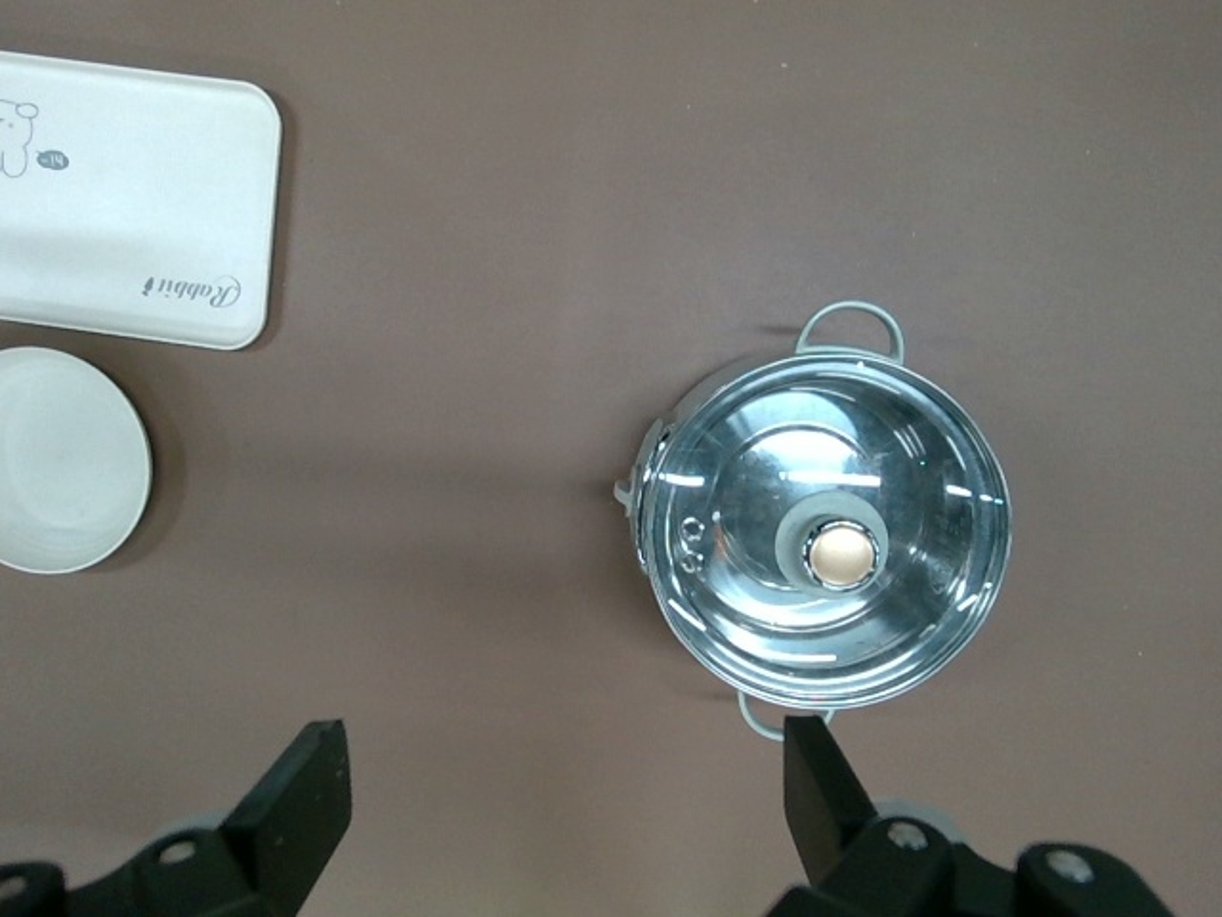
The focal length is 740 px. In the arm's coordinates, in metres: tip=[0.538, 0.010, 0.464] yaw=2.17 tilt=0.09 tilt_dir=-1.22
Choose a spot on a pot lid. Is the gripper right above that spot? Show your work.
Pot lid: pixel (825, 505)
Going straight down, the gripper lands at: (640, 499)
Error right in the picture ≈ 0.116 m
Error up in the picture ≈ 0.005 m
Picture right, in the arm's axes = (cos(yaw), sin(yaw)) = (cos(2.17), sin(2.17)) = (-0.564, 0.826)
Picture up, in the arm's axes = (-sin(yaw), cos(yaw)) = (-0.826, -0.564)
Move = error right × picture right + error up × picture up = 0.116 × (-0.564, 0.826) + 0.005 × (-0.826, -0.564) = (-0.070, 0.093) m
Goal = tip + move = (0.538, 0.010) + (-0.070, 0.093) = (0.468, 0.103) m
Distance to move = √((-0.070)² + 0.093²) = 0.116 m
Lined up (within 0.02 m)? 0.116 ≥ 0.02, so no
